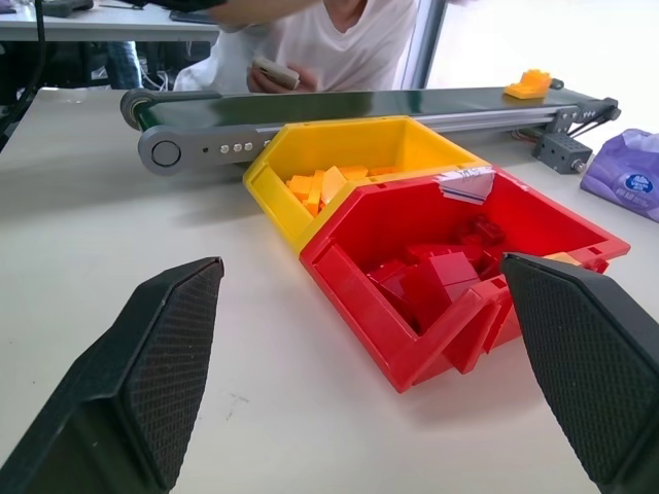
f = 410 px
Point (x=373, y=125) is how far from the camera? Give it in mm. approx. 399 millimetres
what depth is point (x=448, y=205) at
Give it in mm. approx. 320 millimetres
what is distance of point (x=189, y=313) to the camera
Give it in mm. approx. 79 millimetres
How far off is point (x=345, y=23) from whoever took this picture? Give it in mm. approx. 795 millimetres
How far is point (x=189, y=313) away from point (x=373, y=125)? Give it in mm. approx. 354 millimetres
Which object, point (x=305, y=369) or point (x=505, y=209), has more distance to the camera? point (x=505, y=209)
